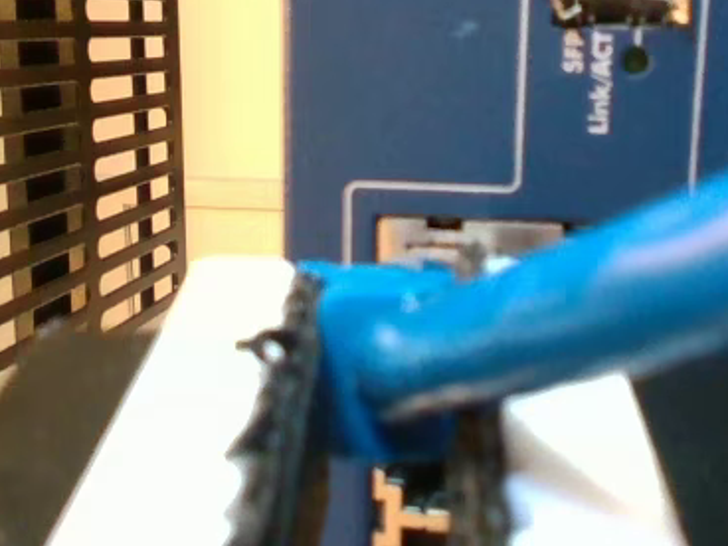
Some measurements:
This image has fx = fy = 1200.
1. Tell me if the spot at pixel (639,404) is farther away than the spot at pixel (317,30). Answer yes or no.
No.
2. When you look at this photo, can you tell me which of the two, the spot at pixel (693,107) or the spot at pixel (78,167), is positioned farther away from the camera that took it?
spot at pixel (78,167)
3. Is the spot at pixel (697,177) nearer to the point the photo was taken from than the spot at pixel (153,281)? Answer yes or no.
Yes.
4. Guess how far the spot at pixel (370,182) is from the lens. I need it in mm. Just the number.
121
5. Let me check the distance from the spot at pixel (317,30) to the spot at pixel (153,281). I need it in mm. Just the number.
441
